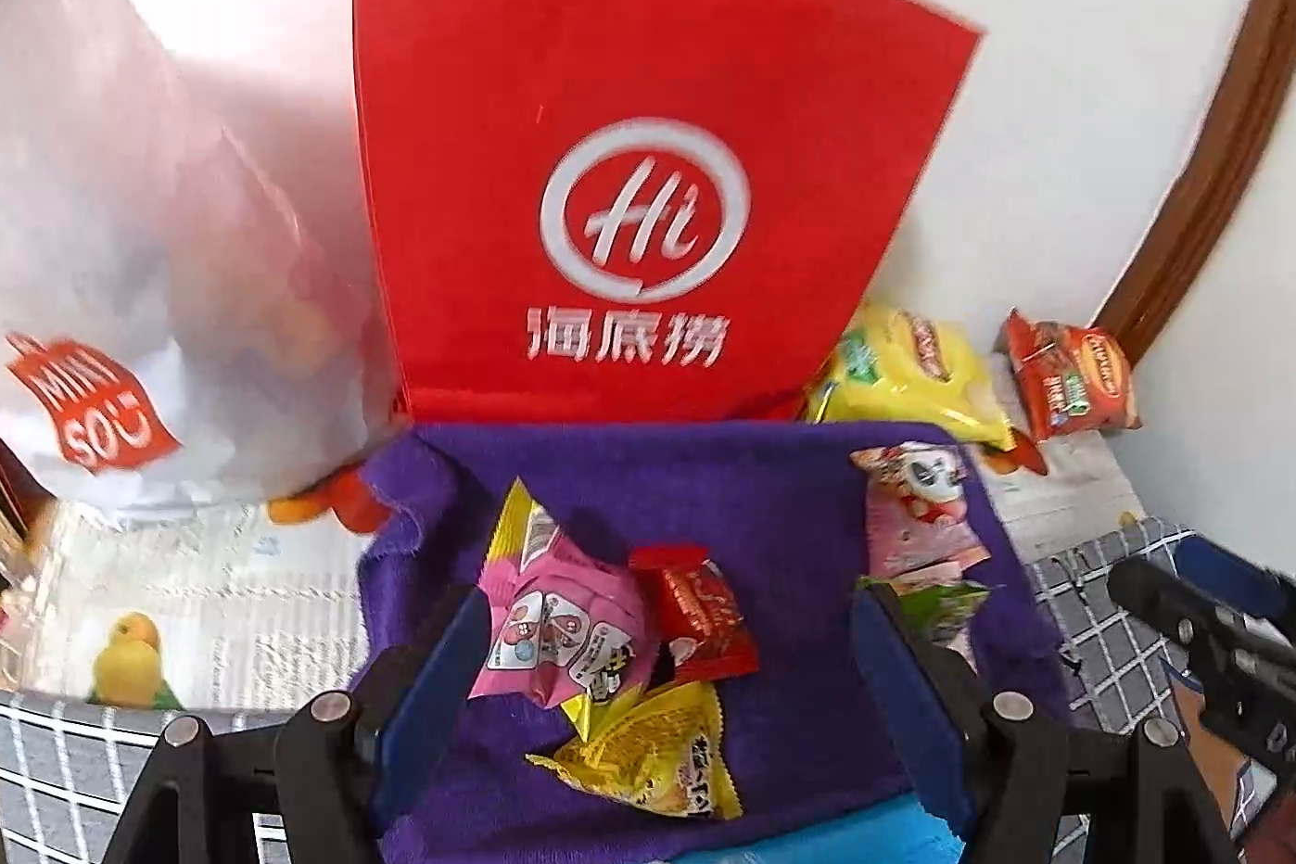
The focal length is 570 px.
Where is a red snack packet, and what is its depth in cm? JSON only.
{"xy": [704, 631], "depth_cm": 23.5}
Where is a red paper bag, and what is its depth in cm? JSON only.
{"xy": [641, 162], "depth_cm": 19.8}
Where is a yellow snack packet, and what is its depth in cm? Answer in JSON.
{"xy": [657, 761], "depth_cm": 18.3}
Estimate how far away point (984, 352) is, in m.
0.504
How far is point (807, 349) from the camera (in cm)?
28.8
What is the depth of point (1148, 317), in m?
0.468
